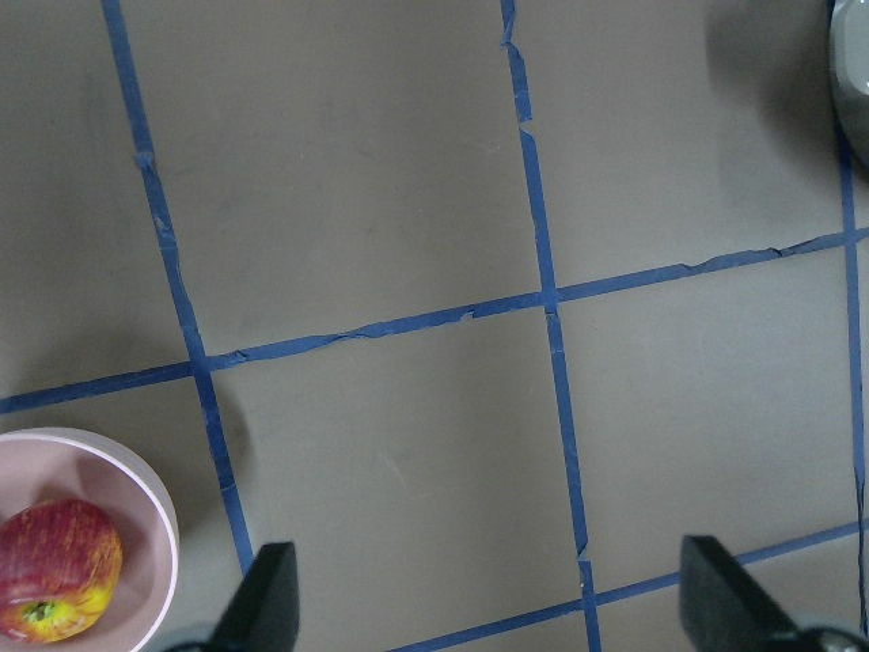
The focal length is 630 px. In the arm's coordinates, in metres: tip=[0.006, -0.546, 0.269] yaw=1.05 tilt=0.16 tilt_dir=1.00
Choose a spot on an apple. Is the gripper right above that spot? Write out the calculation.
Apple: pixel (59, 544)
Spot straight below the gripper: (393, 374)
Offset right in the image ≈ -0.191 m
Offset up in the image ≈ -0.079 m
Image right, in the arm's axes = (cos(yaw), sin(yaw)) = (cos(1.05), sin(1.05)) = (0.498, 0.867)
Image up, in the arm's axes = (-sin(yaw), cos(yaw)) = (-0.867, 0.498)
Move = offset right × image right + offset up × image up = -0.191 × (0.498, 0.867) + (-0.079) × (-0.867, 0.498) = (-0.027, -0.205) m
Goal = tip + move = (0.006, -0.546) + (-0.027, -0.205) = (-0.021, -0.751) m
Distance to move = √((-0.027)² + (-0.205)²) = 0.207 m
Lined up (within 0.02 m)? 0.207 ≥ 0.02, so no
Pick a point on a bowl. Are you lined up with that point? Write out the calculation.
Bowl: pixel (46, 462)
Spot straight below the gripper: (393, 374)
Offset right in the image ≈ -0.215 m
Offset up in the image ≈ -0.046 m
Image right, in the arm's axes = (cos(yaw), sin(yaw)) = (cos(1.05), sin(1.05)) = (0.498, 0.867)
Image up, in the arm's axes = (-sin(yaw), cos(yaw)) = (-0.867, 0.498)
Move = offset right × image right + offset up × image up = -0.215 × (0.498, 0.867) + (-0.046) × (-0.867, 0.498) = (-0.067, -0.209) m
Goal = tip + move = (0.006, -0.546) + (-0.067, -0.209) = (-0.061, -0.755) m
Distance to move = √((-0.067)² + (-0.209)²) = 0.219 m
Lined up (within 0.02 m)? 0.219 ≥ 0.02, so no
